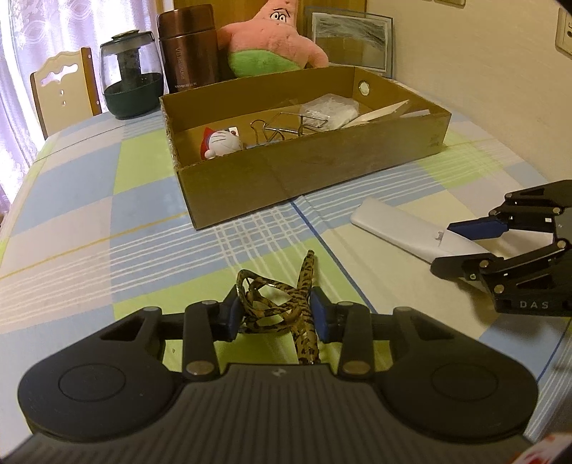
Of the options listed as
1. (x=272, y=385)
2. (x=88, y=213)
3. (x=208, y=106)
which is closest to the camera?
(x=272, y=385)

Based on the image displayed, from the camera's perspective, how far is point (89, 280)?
18.4 centimetres

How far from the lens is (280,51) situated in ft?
1.387

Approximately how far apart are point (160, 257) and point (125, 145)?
0.241m

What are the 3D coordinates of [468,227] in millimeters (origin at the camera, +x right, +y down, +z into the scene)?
(160, 0, 184)

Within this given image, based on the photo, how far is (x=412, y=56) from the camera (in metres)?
0.487

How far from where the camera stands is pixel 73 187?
274 millimetres

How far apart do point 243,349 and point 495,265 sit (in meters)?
0.175

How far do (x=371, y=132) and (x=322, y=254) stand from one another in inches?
4.96

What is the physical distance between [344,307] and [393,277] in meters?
0.107

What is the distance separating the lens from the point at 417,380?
0.166 feet

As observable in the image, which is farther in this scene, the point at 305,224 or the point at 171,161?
the point at 171,161

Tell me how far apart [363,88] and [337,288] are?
0.379m

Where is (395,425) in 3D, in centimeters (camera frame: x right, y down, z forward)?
(2.4, 4.0, 3.9)

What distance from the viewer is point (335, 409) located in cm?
4.6

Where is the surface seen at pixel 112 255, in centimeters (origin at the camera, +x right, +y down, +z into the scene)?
(-14.8, 2.5, 20.4)

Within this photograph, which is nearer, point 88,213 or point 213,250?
point 213,250

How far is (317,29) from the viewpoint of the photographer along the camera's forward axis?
499 mm

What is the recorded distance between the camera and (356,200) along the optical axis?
0.250 metres

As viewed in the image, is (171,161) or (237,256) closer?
(237,256)

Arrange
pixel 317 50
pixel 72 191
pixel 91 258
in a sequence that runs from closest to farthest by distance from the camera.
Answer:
pixel 91 258
pixel 72 191
pixel 317 50

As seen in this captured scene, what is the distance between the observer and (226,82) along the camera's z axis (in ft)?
1.101

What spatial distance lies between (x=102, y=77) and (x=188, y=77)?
6.70 inches
